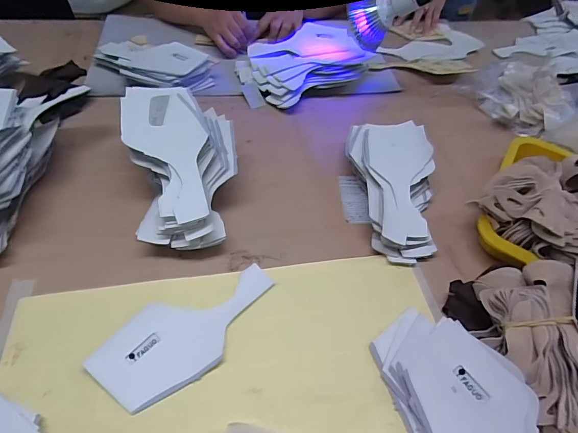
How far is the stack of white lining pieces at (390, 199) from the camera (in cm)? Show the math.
Edges: (388, 125), (400, 265)
Real span ≈ 19.1 cm
Span in pixels = √((400 - 388)² + (265 - 125)²) = 141 px
Focal length ≈ 380 px
Distance from the camera = focal length · real span / span in pixels = 380 · 19.1 / 141 = 51.5 cm
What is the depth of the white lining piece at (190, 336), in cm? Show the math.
Edges: (108, 393), (266, 273)
Real span ≈ 20.7 cm
Span in pixels = √((266 - 108)² + (393 - 273)²) = 198 px
Distance from the camera = focal length · real span / span in pixels = 380 · 20.7 / 198 = 39.7 cm
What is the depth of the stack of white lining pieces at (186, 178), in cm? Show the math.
Edges: (179, 87), (179, 250)
Real span ≈ 20.3 cm
Span in pixels = 250 - 87 = 163 px
Distance from the camera = focal length · real span / span in pixels = 380 · 20.3 / 163 = 47.3 cm
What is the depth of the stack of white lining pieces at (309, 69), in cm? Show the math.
Edges: (265, 100), (374, 53)
Real span ≈ 22.1 cm
Span in pixels = √((374 - 265)² + (100 - 53)²) = 119 px
Distance from the camera = focal length · real span / span in pixels = 380 · 22.1 / 119 = 70.6 cm
